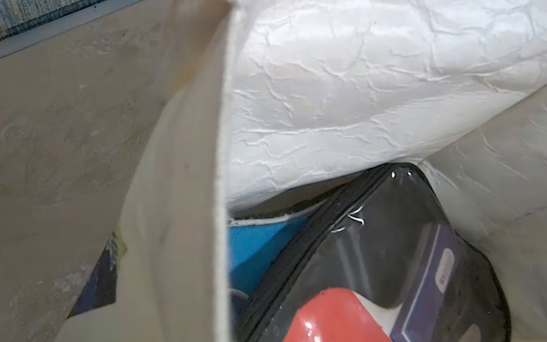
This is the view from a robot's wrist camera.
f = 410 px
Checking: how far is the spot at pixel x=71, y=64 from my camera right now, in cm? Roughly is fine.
39 cm, roughly.
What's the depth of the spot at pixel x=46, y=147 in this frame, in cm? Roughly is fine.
Roughly 35 cm.
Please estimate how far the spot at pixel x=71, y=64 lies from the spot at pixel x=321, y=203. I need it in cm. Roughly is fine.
Straight line: 29 cm.
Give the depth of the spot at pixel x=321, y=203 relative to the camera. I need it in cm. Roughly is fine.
I'd say 26 cm.
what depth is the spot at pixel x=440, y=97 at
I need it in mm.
Approximately 222 mm.
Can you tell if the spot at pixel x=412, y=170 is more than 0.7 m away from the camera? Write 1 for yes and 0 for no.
0
